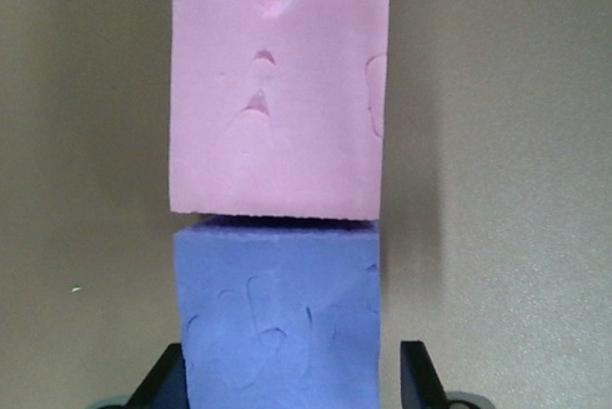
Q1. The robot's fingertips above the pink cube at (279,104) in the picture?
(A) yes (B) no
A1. (B)

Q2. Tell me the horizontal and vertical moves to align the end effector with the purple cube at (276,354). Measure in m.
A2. left: 0.004 metres / up: 0.013 metres

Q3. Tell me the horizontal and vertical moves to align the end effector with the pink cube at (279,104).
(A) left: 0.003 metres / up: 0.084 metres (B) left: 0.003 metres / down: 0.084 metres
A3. (A)

